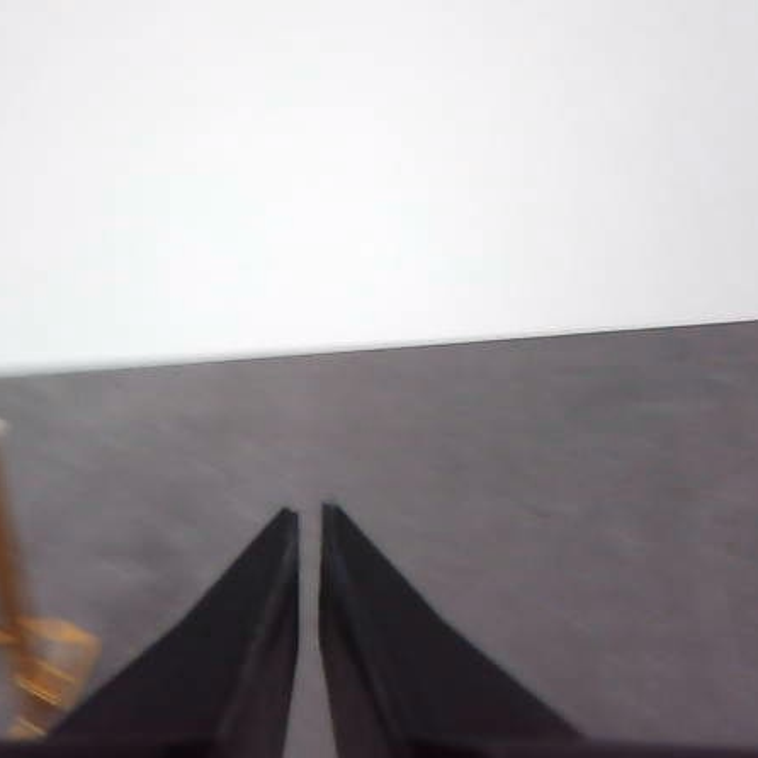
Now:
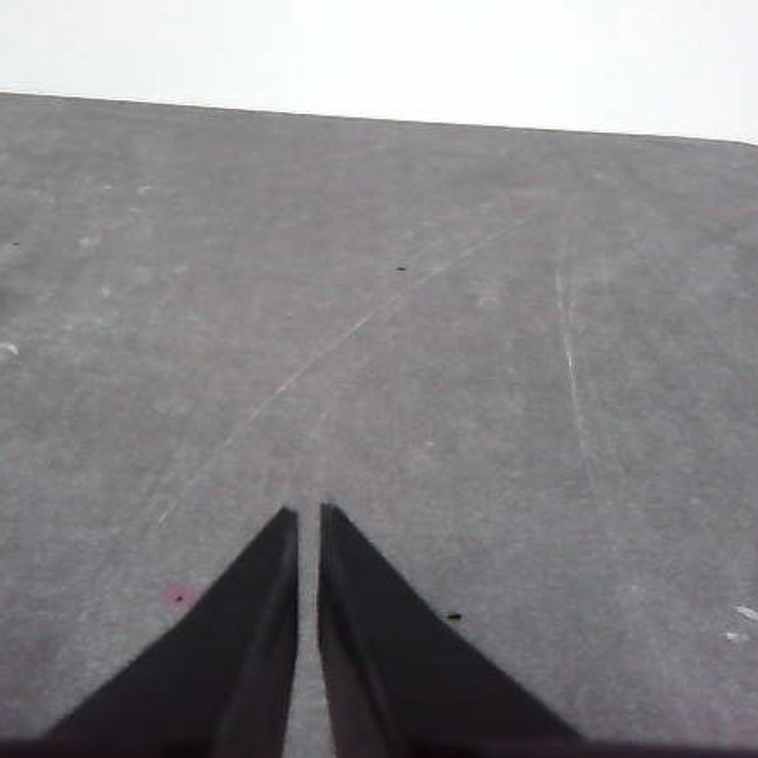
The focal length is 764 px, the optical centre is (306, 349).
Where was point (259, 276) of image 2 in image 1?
[409, 538]
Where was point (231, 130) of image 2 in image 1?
[365, 373]
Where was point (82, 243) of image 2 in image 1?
[250, 519]
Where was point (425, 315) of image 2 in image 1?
[573, 569]
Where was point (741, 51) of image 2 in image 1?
out of view
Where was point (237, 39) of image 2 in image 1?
[361, 294]
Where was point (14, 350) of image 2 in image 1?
hidden
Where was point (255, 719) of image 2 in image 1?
on the gripper
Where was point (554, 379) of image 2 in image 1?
[714, 637]
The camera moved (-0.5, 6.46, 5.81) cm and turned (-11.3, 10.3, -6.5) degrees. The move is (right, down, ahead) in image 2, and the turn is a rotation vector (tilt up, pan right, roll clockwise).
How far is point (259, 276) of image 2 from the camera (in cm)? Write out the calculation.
Same point in image 1: (409, 538)
Lens distortion: small
Without the rotation = (409, 538) rotated by (11.3, -10.3, 6.5) degrees = (257, 385)
Parallax in y = 385 - 276 = 109 px
Pixels from centre = 385 - 349 = 36 px
Depth = (focal length * move down - pixels from centre * move ahead) / parallax = (764 * 6.46 - 36 * 5.81) / 109 = (4935.44 - 209.16) / 109 = 4726.28 / 109 = 43.4 cm
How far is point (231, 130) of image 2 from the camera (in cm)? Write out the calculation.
Same point in image 1: (365, 373)
Lens distortion: small
Without the rotation = (365, 373) rotated by (11.3, -10.3, 6.5) degrees = (233, 220)
Parallax in y = 220 - 130 = 90 px
Pixels from centre = 220 - 349 = -129 px
Depth = (focal length * move down - pixels from centre * move ahead) / parallax = (764 * 6.46 - (-129) * 5.81) / 90 = (4935.44 - (-749.49)) / 90 = 5684.93 / 90 = 63.2 cm
